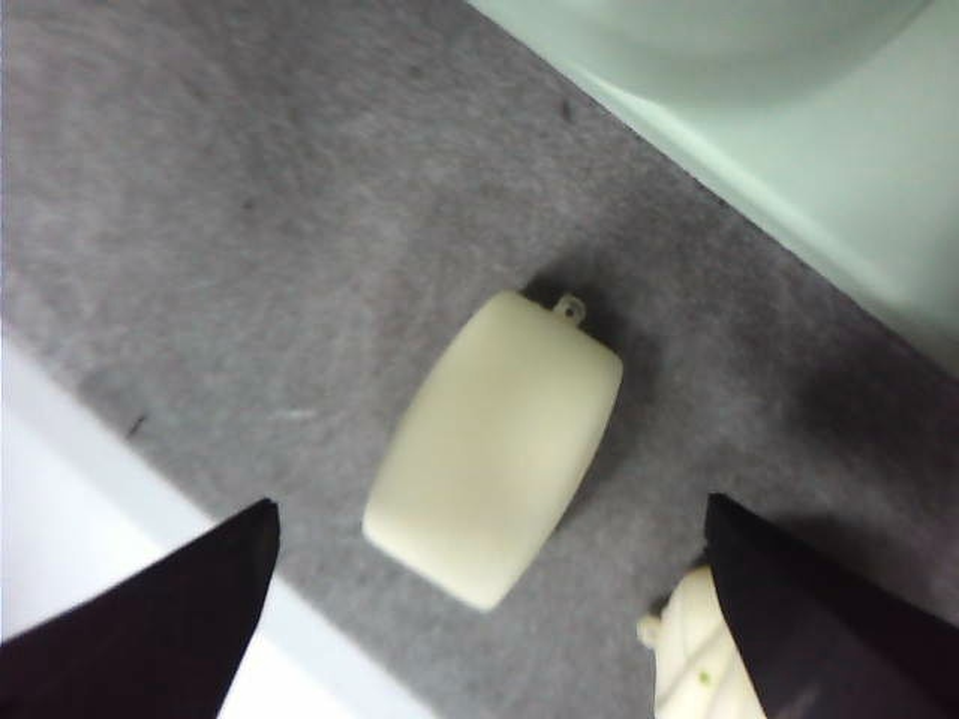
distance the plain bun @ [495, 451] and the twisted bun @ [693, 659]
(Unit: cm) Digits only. 6.3
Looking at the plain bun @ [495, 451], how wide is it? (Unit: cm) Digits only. 3.6
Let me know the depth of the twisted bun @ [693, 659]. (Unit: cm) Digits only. 14.2
